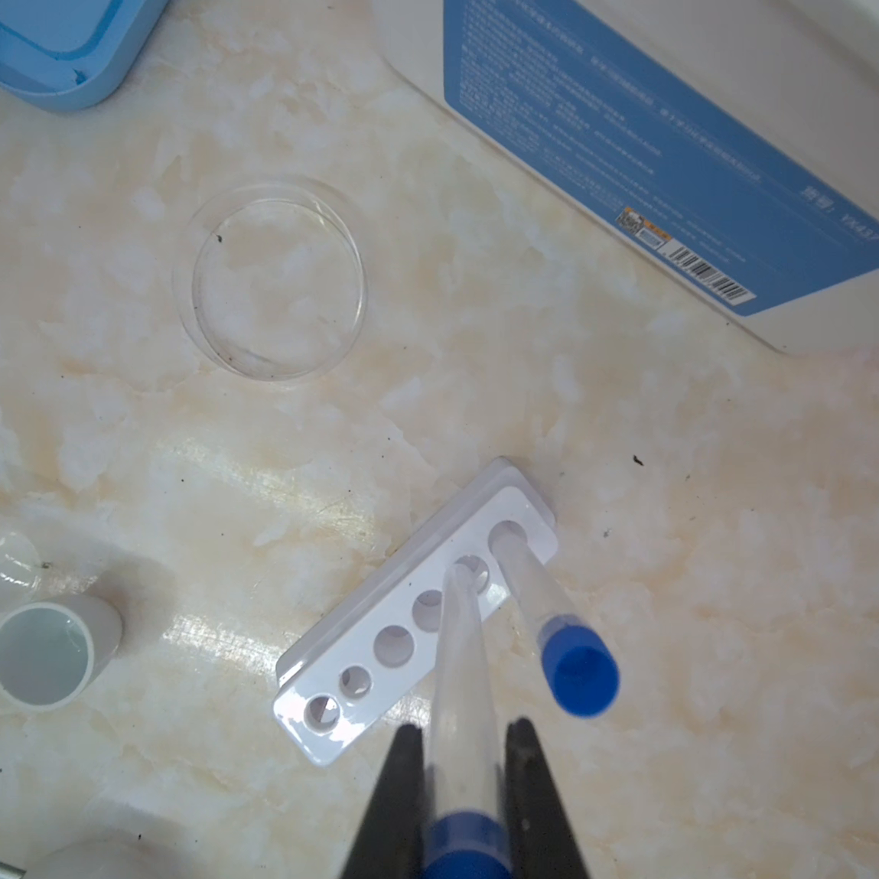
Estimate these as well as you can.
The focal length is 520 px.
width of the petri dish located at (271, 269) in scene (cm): 10
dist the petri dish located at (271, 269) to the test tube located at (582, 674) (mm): 238
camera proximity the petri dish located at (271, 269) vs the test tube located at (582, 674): test tube
